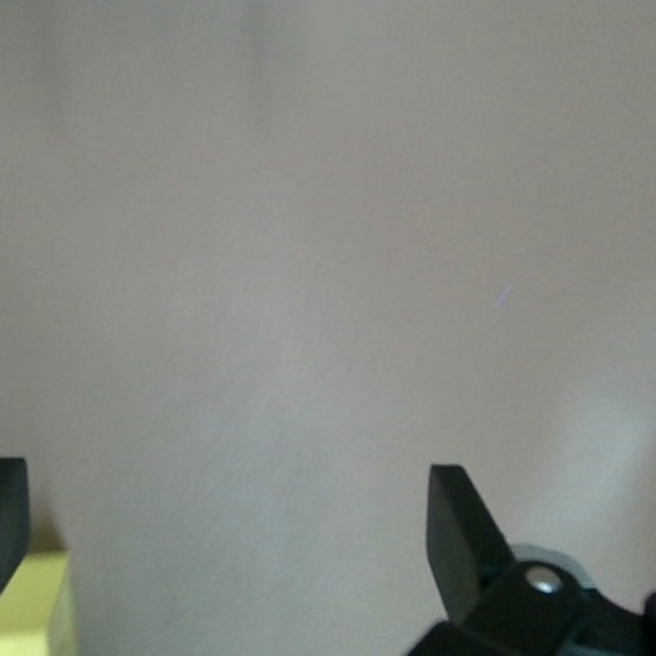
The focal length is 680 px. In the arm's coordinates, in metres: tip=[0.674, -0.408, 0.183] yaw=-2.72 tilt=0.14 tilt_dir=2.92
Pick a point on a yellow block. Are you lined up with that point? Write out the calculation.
Yellow block: at (30, 621)
Going straight down, the gripper lands at: (209, 298)
Gap right in the image ~ -0.092 m
Gap up in the image ~ -0.143 m
Image right, in the arm's axes = (cos(yaw), sin(yaw)) = (cos(-2.72), sin(-2.72)) = (-0.912, -0.409)
Image up, in the arm's axes = (-sin(yaw), cos(yaw)) = (0.409, -0.912)
Move = gap right * image right + gap up * image up = -0.092 * (-0.912, -0.409) + (-0.143) * (0.409, -0.912) = (0.025, 0.168) m
Goal = tip + move = (0.674, -0.408) + (0.025, 0.168) = (0.699, -0.240) m
Length of the move = sqrt(0.025**2 + 0.168**2) = 0.170 m
Lined up (within 0.02 m)? 0.170 >= 0.02, so no
